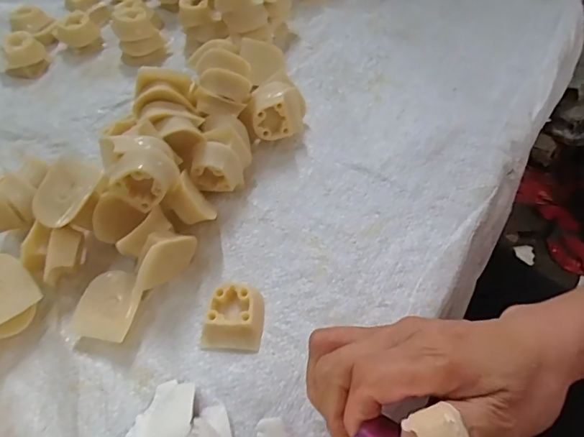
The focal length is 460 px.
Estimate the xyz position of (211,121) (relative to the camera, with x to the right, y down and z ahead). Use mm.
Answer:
(-64, -76, 364)

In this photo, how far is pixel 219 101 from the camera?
0.358 metres

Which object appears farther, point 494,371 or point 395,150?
point 395,150

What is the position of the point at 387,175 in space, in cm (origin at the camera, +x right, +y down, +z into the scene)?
(7.7, -3.5, 37.1)

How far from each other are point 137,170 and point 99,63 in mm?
270

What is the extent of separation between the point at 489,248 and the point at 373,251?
121 mm

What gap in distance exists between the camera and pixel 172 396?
0.903 ft

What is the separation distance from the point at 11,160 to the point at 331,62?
1.015ft

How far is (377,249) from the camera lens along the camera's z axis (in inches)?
13.13

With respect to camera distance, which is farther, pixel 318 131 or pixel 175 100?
pixel 318 131

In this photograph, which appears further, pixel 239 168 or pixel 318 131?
pixel 318 131

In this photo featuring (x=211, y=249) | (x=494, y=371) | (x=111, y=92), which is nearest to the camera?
(x=494, y=371)

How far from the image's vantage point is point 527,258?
111.1cm

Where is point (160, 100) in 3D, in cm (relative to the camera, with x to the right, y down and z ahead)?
(-9.6, -8.7, 33.8)

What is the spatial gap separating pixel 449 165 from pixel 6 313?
1.095ft

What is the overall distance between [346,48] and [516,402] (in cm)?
37.0

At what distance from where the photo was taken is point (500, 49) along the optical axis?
18.03 inches

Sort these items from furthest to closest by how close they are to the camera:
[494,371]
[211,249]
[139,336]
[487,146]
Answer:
1. [487,146]
2. [211,249]
3. [139,336]
4. [494,371]

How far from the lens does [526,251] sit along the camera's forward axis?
1128 mm

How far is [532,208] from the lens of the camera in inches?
47.64

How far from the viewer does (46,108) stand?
1.442 ft

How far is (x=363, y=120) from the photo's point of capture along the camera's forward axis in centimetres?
41.2
